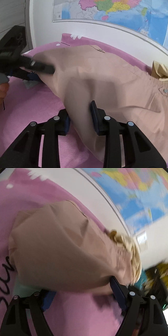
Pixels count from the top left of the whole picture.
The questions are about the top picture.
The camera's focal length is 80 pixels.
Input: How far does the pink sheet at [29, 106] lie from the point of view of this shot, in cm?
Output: About 14.2 centimetres
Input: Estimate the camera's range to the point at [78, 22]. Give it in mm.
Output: About 373 millimetres
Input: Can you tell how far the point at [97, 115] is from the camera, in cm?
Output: About 8.2 centimetres
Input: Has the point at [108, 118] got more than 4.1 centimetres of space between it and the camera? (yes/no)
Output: Yes
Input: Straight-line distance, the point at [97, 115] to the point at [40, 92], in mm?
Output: About 151 millimetres
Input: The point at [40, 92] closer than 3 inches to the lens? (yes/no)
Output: No
